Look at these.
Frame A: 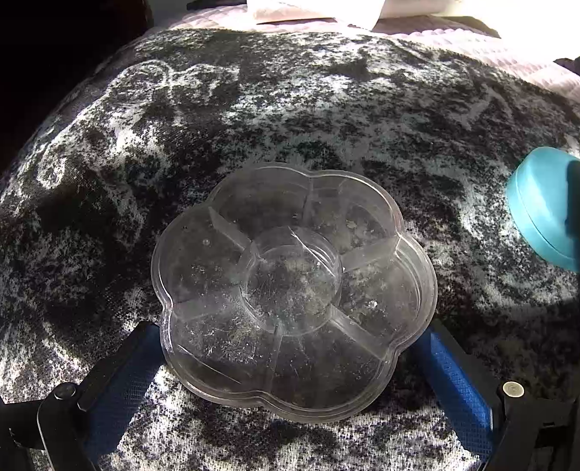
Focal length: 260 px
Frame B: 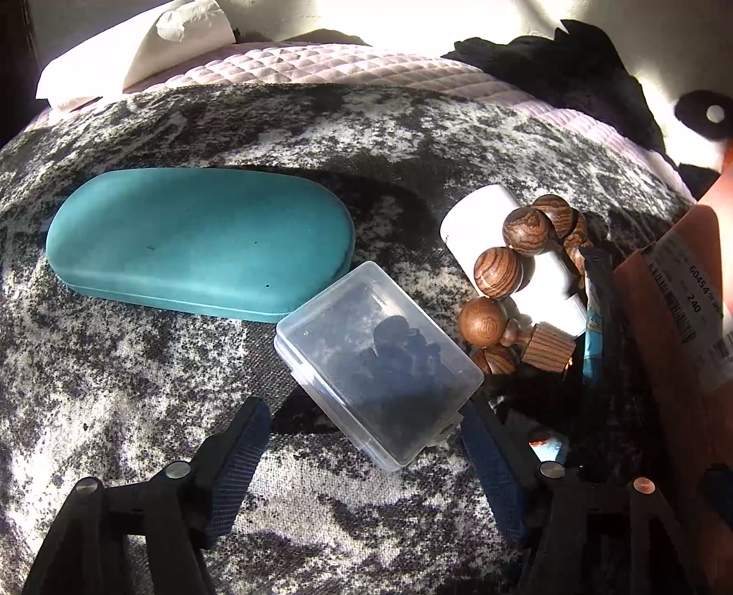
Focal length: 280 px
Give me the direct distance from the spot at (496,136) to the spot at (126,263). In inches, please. 10.1 inches.
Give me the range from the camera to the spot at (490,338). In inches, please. 4.5 inches.
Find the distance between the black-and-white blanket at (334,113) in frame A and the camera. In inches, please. 6.2 inches.
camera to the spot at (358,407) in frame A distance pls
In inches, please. 3.1 inches.
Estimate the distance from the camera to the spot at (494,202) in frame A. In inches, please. 5.0 inches.
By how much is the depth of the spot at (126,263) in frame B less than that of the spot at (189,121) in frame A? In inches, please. 2.2 inches.
